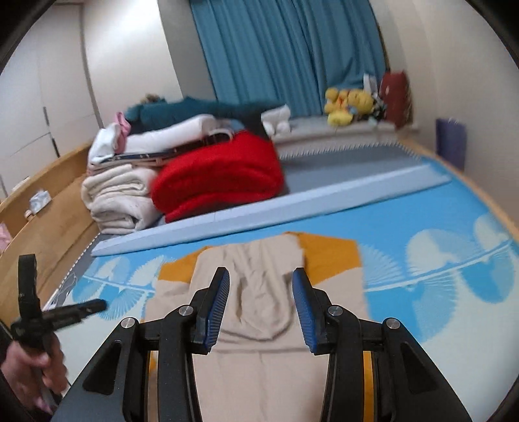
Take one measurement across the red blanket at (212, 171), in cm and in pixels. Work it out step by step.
Real size ≈ 24.9 cm
Edge pixels: (205, 146), (223, 207)
Size in pixels = √((223 − 205)² + (207 − 146)²) = 64 px
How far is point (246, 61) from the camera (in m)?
1.34
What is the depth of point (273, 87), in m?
1.46
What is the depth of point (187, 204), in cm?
77.9
